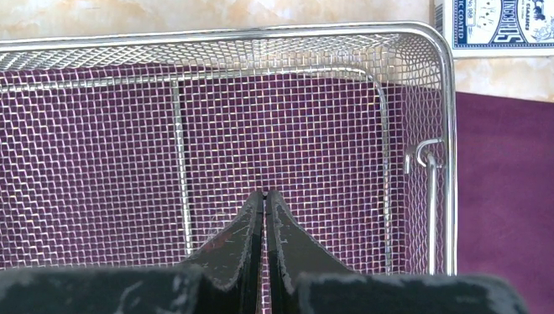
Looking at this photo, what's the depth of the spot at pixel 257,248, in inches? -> 3.5 inches
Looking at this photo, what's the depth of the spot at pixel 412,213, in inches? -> 10.4 inches
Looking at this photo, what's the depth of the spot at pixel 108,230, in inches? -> 10.7 inches
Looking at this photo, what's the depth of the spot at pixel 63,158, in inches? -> 10.5 inches
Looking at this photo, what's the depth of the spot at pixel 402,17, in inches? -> 10.2 inches
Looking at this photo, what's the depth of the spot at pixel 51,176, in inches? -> 10.6 inches
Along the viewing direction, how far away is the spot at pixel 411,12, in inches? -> 10.2 inches
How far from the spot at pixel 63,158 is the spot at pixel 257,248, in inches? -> 9.3 inches
